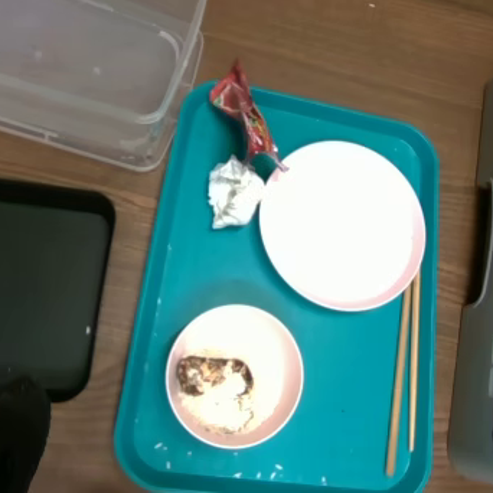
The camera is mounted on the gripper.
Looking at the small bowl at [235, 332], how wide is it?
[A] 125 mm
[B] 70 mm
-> A
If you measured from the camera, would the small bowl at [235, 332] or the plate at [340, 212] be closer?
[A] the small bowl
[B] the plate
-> A
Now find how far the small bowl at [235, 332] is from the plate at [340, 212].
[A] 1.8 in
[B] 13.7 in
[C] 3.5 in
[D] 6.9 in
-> D
